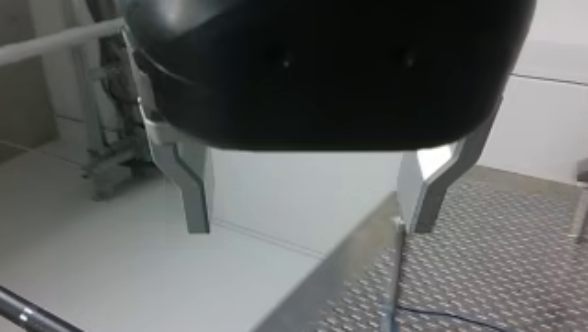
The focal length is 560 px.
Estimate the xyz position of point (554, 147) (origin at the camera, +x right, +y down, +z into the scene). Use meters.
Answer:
(0.592, -0.041, 1.314)

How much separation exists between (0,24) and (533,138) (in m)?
2.18

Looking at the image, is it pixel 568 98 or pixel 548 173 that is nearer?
pixel 568 98

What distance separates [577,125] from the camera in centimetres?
126.8

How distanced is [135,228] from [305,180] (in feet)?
2.32

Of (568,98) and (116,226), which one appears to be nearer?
(568,98)

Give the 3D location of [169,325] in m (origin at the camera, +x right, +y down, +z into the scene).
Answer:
(-0.351, 0.453, 1.550)

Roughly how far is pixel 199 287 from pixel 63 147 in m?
1.38

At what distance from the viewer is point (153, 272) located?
1769 mm

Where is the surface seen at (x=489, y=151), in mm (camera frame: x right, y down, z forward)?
(478, -35, 1397)

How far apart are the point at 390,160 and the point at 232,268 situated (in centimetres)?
62.8

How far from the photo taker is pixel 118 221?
81.27 inches

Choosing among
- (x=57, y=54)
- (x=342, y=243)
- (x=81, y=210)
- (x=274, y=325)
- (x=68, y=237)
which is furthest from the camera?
(x=57, y=54)

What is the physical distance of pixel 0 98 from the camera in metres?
2.50

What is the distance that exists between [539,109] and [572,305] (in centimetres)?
77.9

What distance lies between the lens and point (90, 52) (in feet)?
6.81

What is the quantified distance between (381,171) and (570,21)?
1.905 ft

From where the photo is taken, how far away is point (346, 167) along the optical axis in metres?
1.63

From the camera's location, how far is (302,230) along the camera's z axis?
1.82 m

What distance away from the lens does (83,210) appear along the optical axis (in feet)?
7.04

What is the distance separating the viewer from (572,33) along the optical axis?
139.8 centimetres

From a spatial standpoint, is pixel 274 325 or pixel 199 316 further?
pixel 199 316

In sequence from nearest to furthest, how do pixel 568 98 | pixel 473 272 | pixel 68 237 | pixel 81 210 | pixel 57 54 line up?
pixel 473 272 < pixel 568 98 < pixel 68 237 < pixel 81 210 < pixel 57 54
